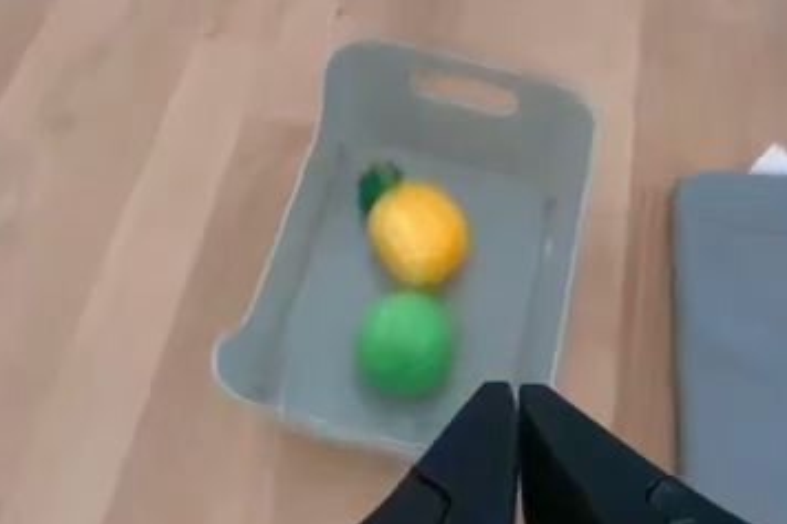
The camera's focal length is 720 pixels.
Please report the left/right offset of the green ball located at [403, 332] from the gripper. 3.6 cm left
Would the green ball located at [403, 332] remain out ahead of the end effector after it moves 10 cm forward? yes
